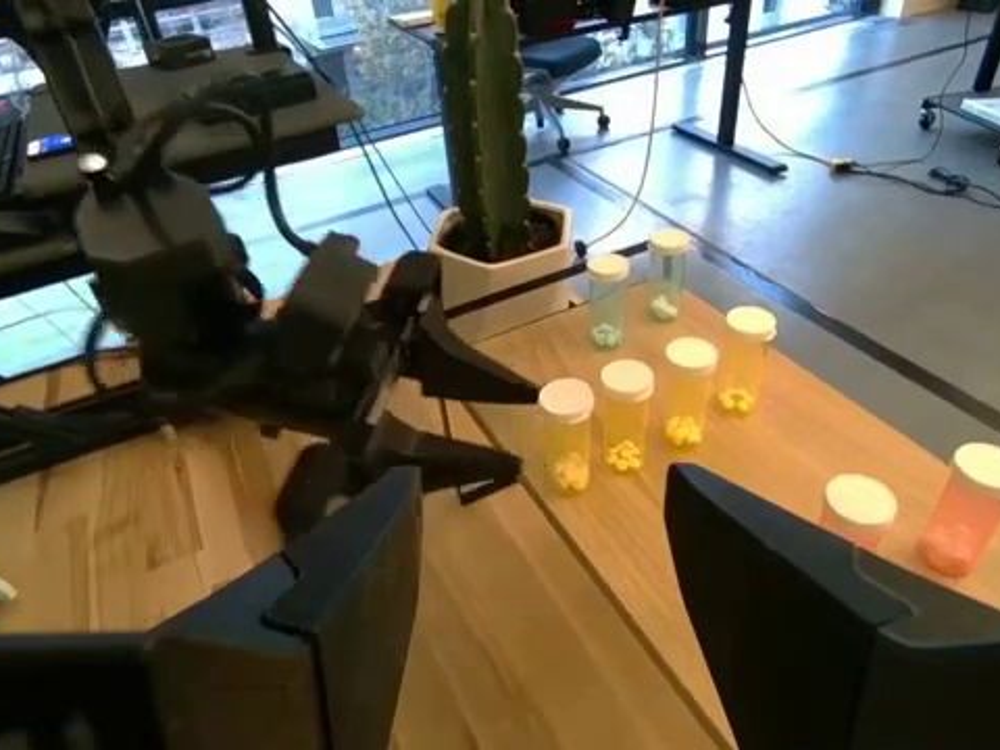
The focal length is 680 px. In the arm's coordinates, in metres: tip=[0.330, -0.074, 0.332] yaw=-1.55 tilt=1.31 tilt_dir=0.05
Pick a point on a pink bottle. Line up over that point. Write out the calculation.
Pink bottle: at (988, 471)
Where the gripper would land: below the image
Error right in the image ≈ 0.182 m
Error up in the image ≈ 0.123 m
Image right, in the arm's axes = (cos(yaw), sin(yaw)) = (cos(-1.55), sin(-1.55)) = (0.021, -1.000)
Image up, in the arm's axes = (-sin(yaw), cos(yaw)) = (1.000, 0.021)
Move = error right * image right + error up * image up = 0.182 * (0.021, -1.000) + 0.123 * (1.000, 0.021) = (0.127, -0.179) m
Goal = tip + move = (0.330, -0.074) + (0.127, -0.179) = (0.457, -0.253) m
Length of the move = sqrt(0.127^2 + (-0.179)^2) = 0.219 m
Lined up to begin with (within 0.02 m)? 0.219 >= 0.02, so no
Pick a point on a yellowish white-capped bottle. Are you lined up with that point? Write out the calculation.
Yellowish white-capped bottle: at (753, 323)
Where the gripper would land: below the image
Error right in the image ≈ 0.121 m
Error up in the image ≈ 0.242 m
Image right, in the arm's axes = (cos(yaw), sin(yaw)) = (cos(-1.55), sin(-1.55)) = (0.021, -1.000)
Image up, in the arm's axes = (-sin(yaw), cos(yaw)) = (1.000, 0.021)
Move = error right * image right + error up * image up = 0.121 * (0.021, -1.000) + 0.242 * (1.000, 0.021) = (0.245, -0.116) m
Goal = tip + move = (0.330, -0.074) + (0.245, -0.116) = (0.575, -0.190) m
Length of the move = sqrt(0.245^2 + (-0.116)^2) = 0.271 m
Lined up (within 0.02 m)? 0.271 >= 0.02, so no
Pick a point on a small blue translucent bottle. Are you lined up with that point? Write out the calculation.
Small blue translucent bottle: at (609, 267)
Where the gripper would land: below the image
Error right in the image ≈ 0.054 m
Error up in the image ≈ 0.321 m
Image right, in the arm's axes = (cos(yaw), sin(yaw)) = (cos(-1.55), sin(-1.55)) = (0.021, -1.000)
Image up, in the arm's axes = (-sin(yaw), cos(yaw)) = (1.000, 0.021)
Move = error right * image right + error up * image up = 0.054 * (0.021, -1.000) + 0.321 * (1.000, 0.021) = (0.322, -0.047) m
Goal = tip + move = (0.330, -0.074) + (0.322, -0.047) = (0.652, -0.121) m
Length of the move = sqrt(0.322^2 + (-0.047)^2) = 0.325 m
Lined up (within 0.02 m)? 0.325 >= 0.02, so no
